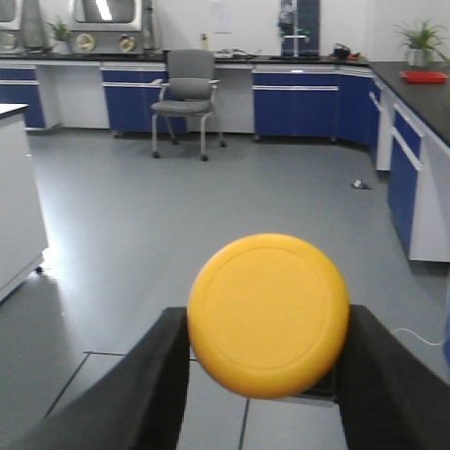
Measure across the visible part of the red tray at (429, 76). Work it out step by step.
Actual size ≈ 27.2 cm
Opposite edges: (401, 76), (447, 77)
Size in pixels = sqrt((447 - 401)^2 + (77 - 76)^2) = 46 px
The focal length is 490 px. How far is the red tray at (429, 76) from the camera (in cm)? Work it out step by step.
Depth = focal length * actual size / size in pixels = 490 * 27.2 / 46 = 289.7 cm
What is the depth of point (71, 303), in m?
2.11
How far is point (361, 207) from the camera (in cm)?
316.4
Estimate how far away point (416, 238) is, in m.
2.29
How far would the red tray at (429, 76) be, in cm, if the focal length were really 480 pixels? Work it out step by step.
Depth = focal length * actual size / size in pixels = 480 * 27.2 / 46 = 283.8 cm
